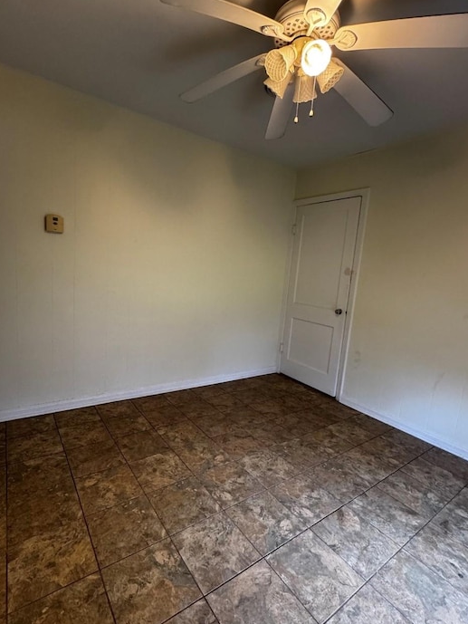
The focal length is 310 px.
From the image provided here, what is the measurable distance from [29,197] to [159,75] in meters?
1.22

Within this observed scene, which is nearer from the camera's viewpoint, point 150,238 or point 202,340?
point 150,238

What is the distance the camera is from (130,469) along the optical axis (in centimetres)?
189

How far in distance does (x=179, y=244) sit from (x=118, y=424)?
1.63m

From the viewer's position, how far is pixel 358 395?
2999 mm

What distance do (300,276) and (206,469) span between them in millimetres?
2330

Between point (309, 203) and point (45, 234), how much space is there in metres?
2.59

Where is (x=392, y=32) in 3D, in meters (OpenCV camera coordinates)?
(0.59, -1.05, 1.17)

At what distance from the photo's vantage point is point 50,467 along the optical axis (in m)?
1.83

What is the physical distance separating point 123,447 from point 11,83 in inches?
101

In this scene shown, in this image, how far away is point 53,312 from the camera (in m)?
2.35

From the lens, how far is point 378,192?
2790mm

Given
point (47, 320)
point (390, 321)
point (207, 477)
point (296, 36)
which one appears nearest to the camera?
point (296, 36)

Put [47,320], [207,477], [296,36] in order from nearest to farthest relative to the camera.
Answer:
1. [296,36]
2. [207,477]
3. [47,320]

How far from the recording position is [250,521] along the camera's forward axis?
5.18 ft

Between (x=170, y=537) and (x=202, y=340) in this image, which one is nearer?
(x=170, y=537)

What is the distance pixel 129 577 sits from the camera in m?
1.25

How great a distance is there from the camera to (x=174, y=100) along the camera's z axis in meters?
2.22

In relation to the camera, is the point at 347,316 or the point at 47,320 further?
the point at 347,316

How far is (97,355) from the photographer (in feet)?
8.53

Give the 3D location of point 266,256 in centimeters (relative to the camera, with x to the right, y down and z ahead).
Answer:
(36, -63, 351)

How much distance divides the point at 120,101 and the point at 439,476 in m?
3.51

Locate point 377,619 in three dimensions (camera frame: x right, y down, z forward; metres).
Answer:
(0.54, 1.17, 1.19)
